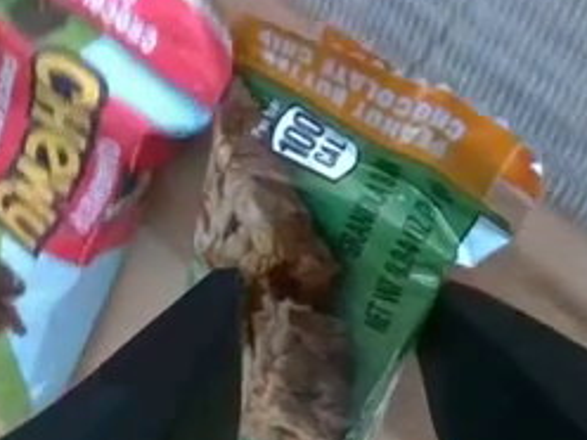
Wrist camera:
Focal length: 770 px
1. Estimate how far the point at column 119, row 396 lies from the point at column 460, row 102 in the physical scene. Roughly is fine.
~0.06 metres.
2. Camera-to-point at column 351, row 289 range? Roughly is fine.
~0.10 metres.
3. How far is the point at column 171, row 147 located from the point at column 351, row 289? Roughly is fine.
~0.04 metres.
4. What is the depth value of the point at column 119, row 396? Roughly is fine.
~0.07 metres.
